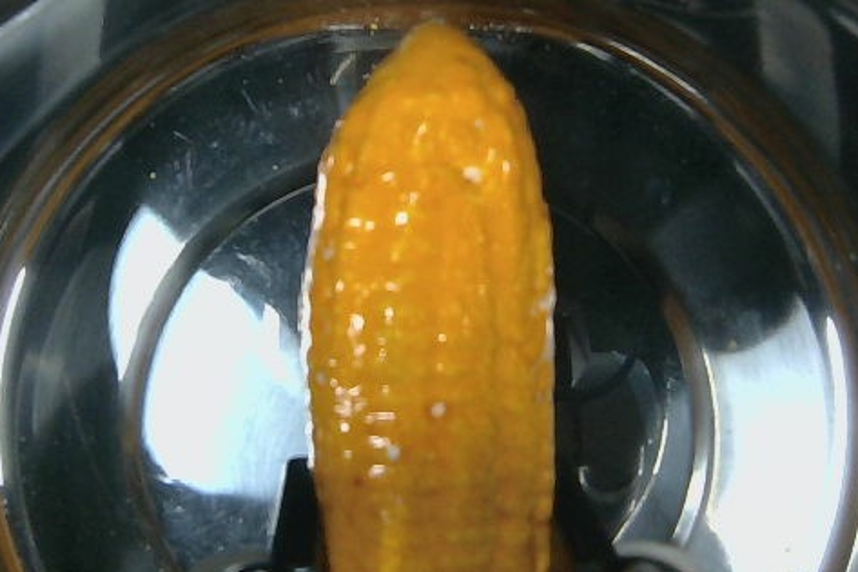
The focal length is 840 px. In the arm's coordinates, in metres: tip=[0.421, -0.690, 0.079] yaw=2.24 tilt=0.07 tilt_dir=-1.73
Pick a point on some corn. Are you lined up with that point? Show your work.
Corn: pixel (429, 258)
Spot straight below the gripper: (426, 513)
Offset right in the image ≈ 0.000 m
Offset up in the image ≈ 0.052 m
Image right, in the arm's axes = (cos(yaw), sin(yaw)) = (cos(2.24), sin(2.24)) = (-0.620, 0.784)
Image up, in the arm's axes = (-sin(yaw), cos(yaw)) = (-0.784, -0.620)
Move = offset right × image right + offset up × image up = 0.000 × (-0.620, 0.784) + 0.052 × (-0.784, -0.620) = (-0.041, -0.032) m
New position = tip + move = (0.421, -0.690) + (-0.041, -0.032) = (0.380, -0.722) m
Distance to move = √((-0.041)² + (-0.032)²) = 0.052 m
Lined up (within 0.02 m)? 0.052 ≥ 0.02, so no
